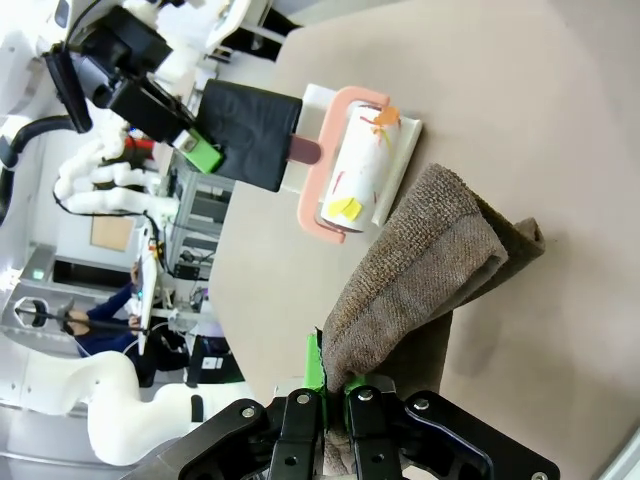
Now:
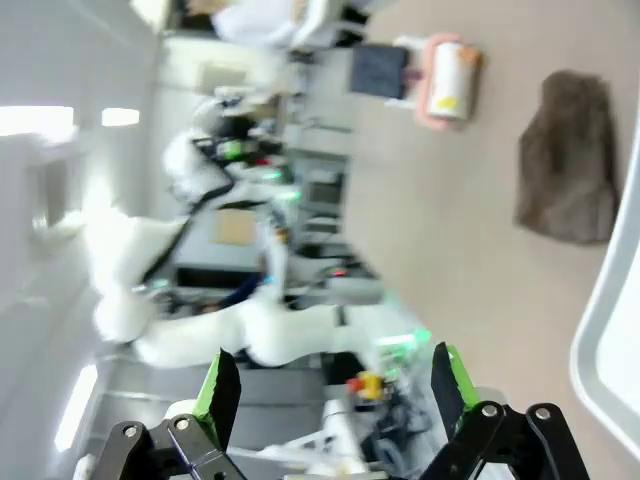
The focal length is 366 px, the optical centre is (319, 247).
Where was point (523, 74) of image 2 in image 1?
[478, 193]
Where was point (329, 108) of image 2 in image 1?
hidden
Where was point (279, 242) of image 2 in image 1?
[152, 256]
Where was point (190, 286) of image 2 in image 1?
[66, 282]
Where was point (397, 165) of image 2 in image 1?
[270, 244]
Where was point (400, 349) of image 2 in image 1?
hidden
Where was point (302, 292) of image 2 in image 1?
[171, 315]
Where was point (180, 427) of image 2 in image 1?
on the gripper
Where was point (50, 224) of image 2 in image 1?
out of view
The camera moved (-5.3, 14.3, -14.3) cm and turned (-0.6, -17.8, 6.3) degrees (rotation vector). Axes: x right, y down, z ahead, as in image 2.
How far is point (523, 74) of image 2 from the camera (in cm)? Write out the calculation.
Match in image 1: (478, 193)
Lens distortion: too large to triangulate
Depth by eye ≈ 35.0 cm
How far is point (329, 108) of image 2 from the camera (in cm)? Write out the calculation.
Match in image 1: hidden, so can't triangulate
Depth by eye ≈ 384.8 cm
